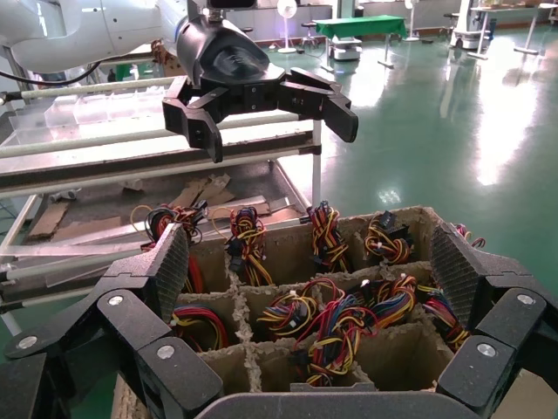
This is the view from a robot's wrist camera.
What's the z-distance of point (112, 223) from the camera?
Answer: About 147.5 centimeters from the camera.
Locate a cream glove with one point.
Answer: I don't see a cream glove.
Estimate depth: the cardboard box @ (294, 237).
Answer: 51.3 centimeters from the camera.
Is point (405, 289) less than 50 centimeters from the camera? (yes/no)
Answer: Yes.
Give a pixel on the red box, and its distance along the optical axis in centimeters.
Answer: There isn't a red box in this view.
